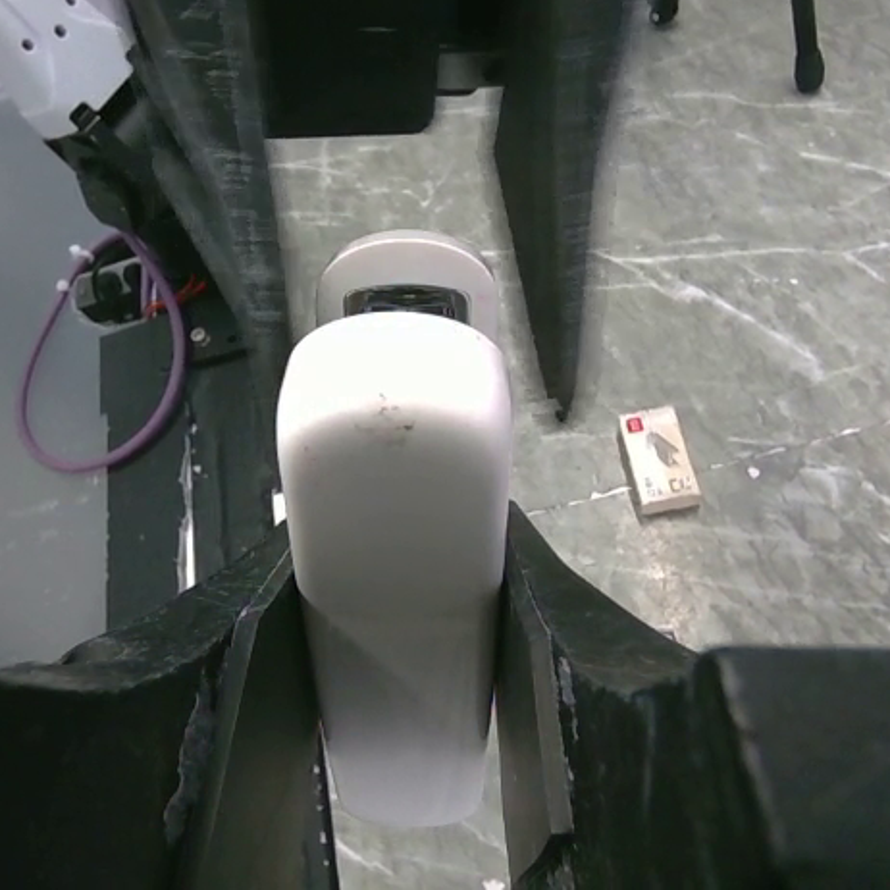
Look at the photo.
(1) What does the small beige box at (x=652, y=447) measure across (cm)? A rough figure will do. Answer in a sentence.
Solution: A gripper closing on the small beige box at (x=652, y=447) needs an opening of about 3 cm.
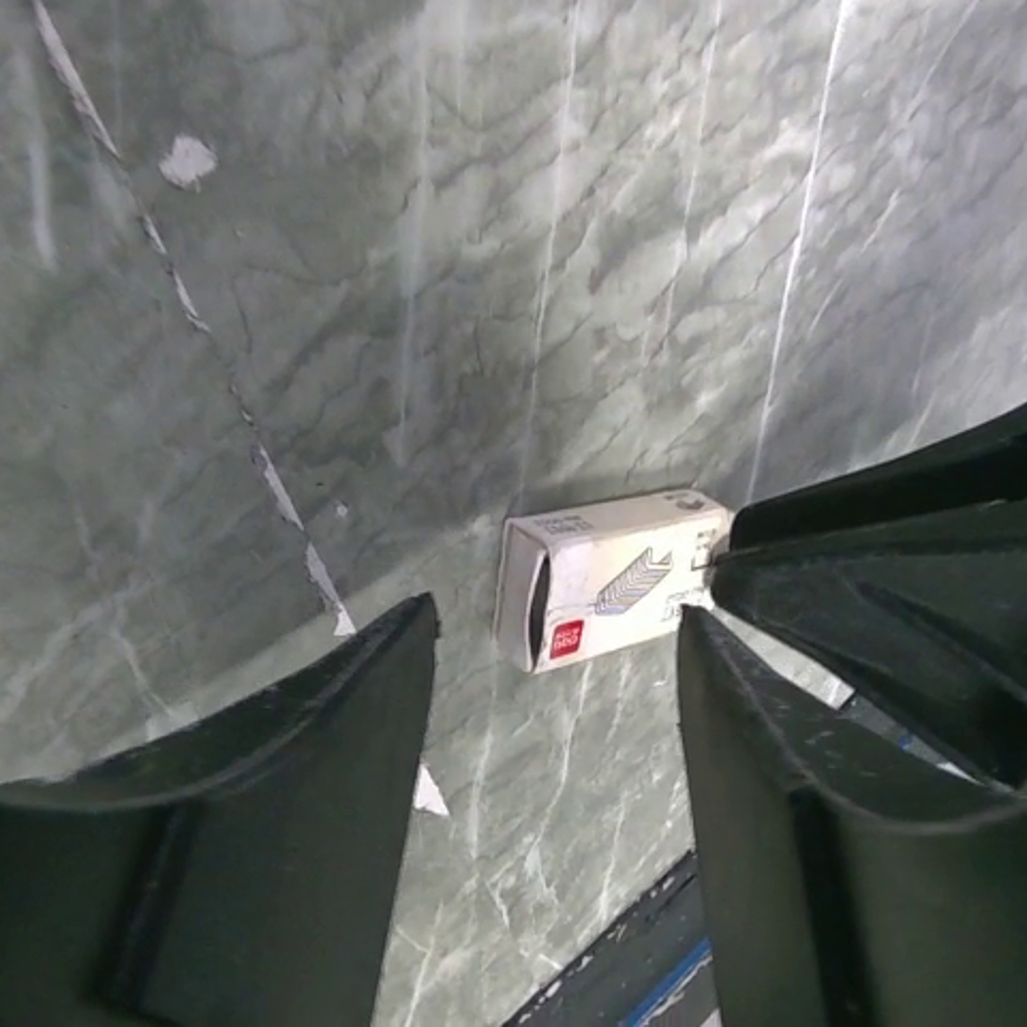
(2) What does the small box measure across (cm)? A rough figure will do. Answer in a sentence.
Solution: A gripper closing on the small box needs an opening of about 3 cm.
